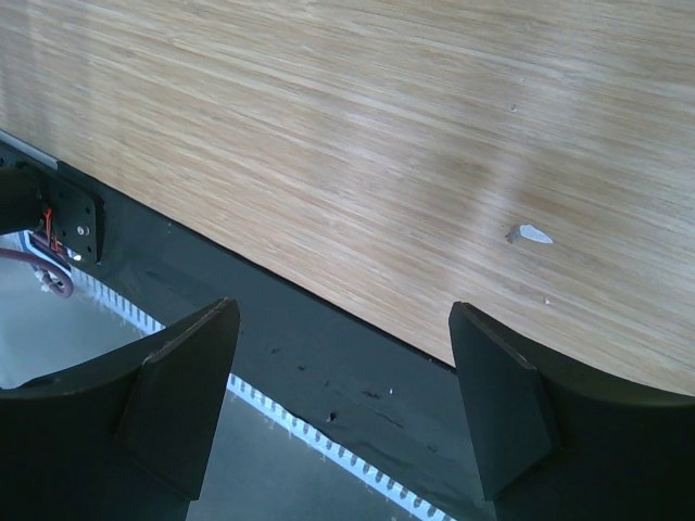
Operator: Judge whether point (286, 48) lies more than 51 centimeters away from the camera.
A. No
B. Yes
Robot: A. No
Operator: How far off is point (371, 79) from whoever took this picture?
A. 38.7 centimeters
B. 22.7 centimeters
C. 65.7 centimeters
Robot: B. 22.7 centimeters
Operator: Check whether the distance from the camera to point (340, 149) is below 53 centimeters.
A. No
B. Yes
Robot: B. Yes
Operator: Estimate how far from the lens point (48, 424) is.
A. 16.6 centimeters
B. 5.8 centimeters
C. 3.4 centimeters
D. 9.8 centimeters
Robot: B. 5.8 centimeters
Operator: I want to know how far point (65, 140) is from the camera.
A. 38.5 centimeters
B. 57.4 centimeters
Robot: A. 38.5 centimeters
